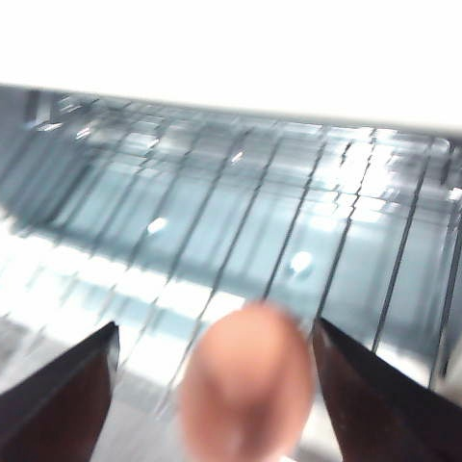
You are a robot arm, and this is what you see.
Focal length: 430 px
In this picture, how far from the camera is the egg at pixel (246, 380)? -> Approx. 12.7 centimetres
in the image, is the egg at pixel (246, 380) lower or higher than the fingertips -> Lower
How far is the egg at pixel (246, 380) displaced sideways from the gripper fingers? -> 0.8 centimetres right
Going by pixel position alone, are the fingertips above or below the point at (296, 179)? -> Below
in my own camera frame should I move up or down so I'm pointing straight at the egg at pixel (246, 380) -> Down
